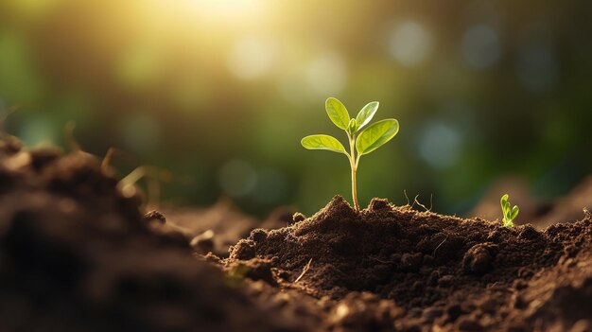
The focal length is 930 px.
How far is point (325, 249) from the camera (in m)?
0.492
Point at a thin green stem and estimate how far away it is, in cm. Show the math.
Location: (354, 170)
Edges: (348, 132), (356, 211)
Span in pixels = sqrt((356 - 348)^2 + (211 - 132)^2) = 79 px
Physical span: about 4.4 cm
Depth = focal length * physical span / span in pixels = 930 * 4.4 / 79 = 51.8 cm
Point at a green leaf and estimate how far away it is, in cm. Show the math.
Location: (322, 143)
Edges: (302, 139), (344, 148)
Span in pixels = sqrt((344 - 302)^2 + (148 - 139)^2) = 43 px
Physical span: about 2.4 cm
Depth = focal length * physical span / span in pixels = 930 * 2.4 / 43 = 51.9 cm
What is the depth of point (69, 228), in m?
0.373
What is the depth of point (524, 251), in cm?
48.0
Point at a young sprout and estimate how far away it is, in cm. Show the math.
Location: (354, 135)
Edges: (305, 148), (394, 119)
Span in pixels = sqrt((394 - 305)^2 + (148 - 119)^2) = 94 px
Physical span: about 5.1 cm
Depth = focal length * physical span / span in pixels = 930 * 5.1 / 94 = 50.5 cm
